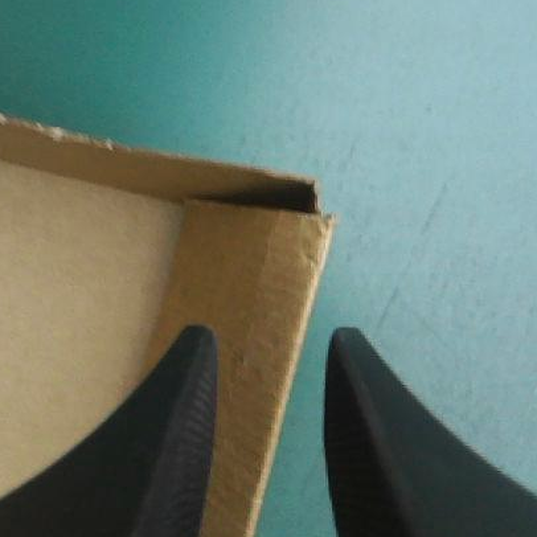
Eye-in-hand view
[INFO] jaw tips to the box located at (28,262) forward along the tool axis (m): 0.15
[INFO] the box side relative to gripper (left/right): left
